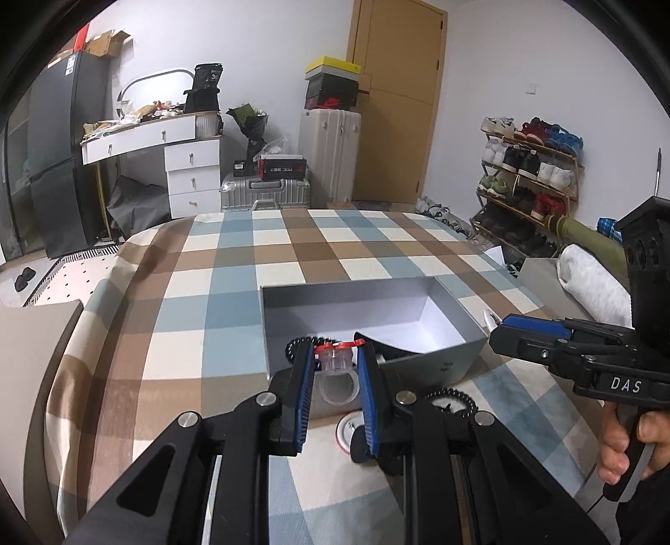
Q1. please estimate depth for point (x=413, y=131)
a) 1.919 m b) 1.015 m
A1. a)

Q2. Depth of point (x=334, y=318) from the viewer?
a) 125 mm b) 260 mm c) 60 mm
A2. b)

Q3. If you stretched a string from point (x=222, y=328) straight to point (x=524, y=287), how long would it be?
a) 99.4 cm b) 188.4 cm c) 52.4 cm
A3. c)

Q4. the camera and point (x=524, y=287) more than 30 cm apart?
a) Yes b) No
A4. a)

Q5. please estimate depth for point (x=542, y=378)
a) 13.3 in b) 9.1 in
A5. b)

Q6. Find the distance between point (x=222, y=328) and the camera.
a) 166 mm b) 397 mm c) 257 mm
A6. c)

